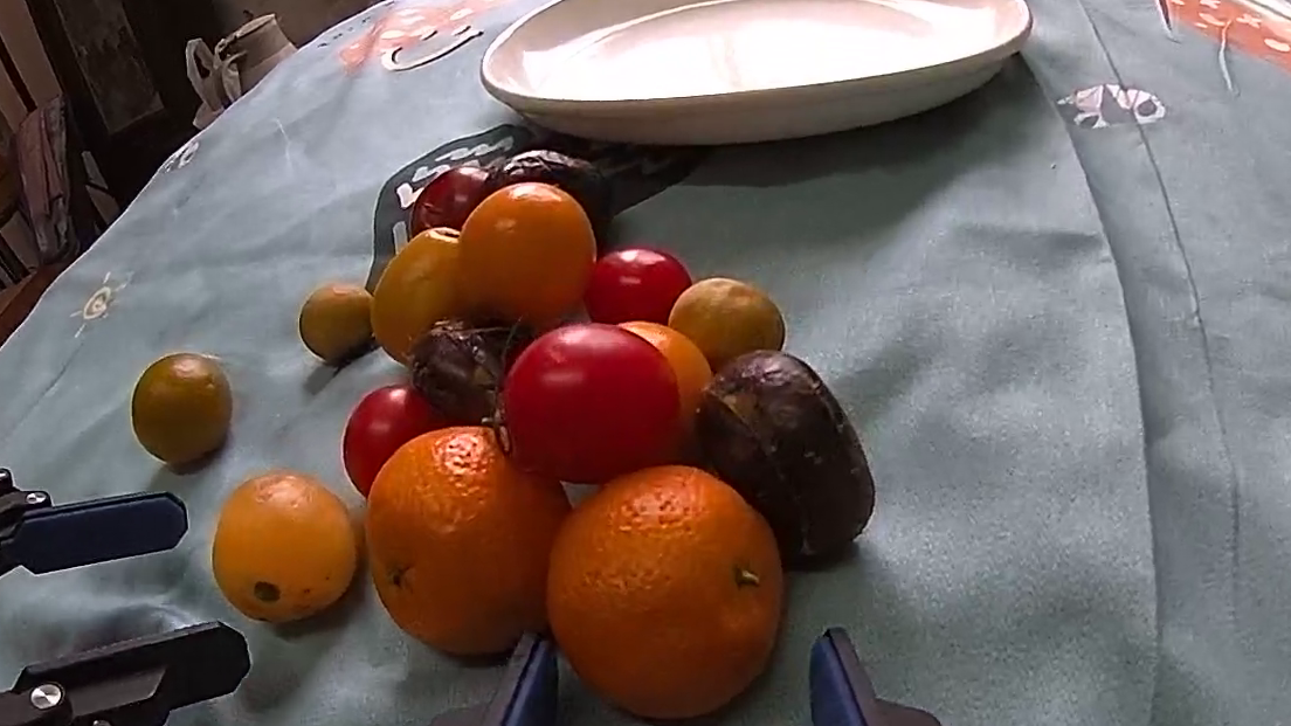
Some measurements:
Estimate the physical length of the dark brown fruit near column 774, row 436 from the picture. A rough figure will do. roughly 4 centimetres
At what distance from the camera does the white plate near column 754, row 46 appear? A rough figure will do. roughly 31 centimetres
